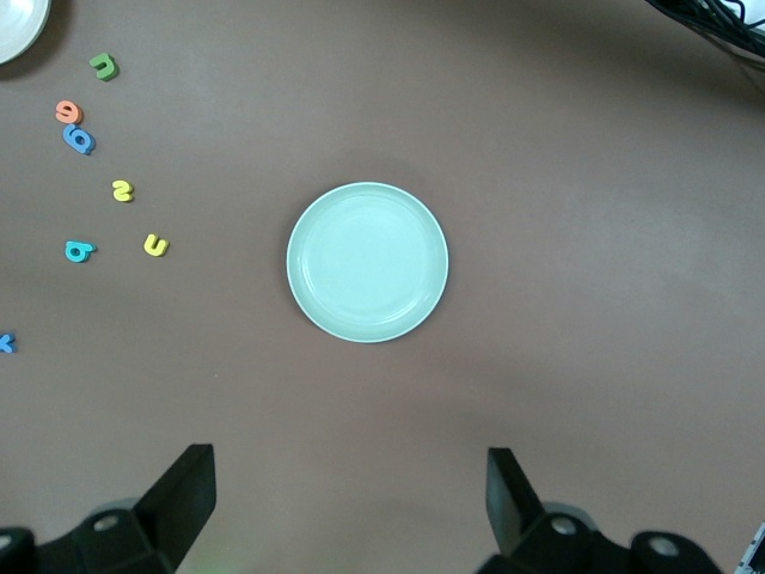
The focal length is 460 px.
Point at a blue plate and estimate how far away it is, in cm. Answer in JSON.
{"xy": [367, 256], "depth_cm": 58.8}
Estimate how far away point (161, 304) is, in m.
0.595
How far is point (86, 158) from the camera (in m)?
0.560
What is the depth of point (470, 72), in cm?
56.0
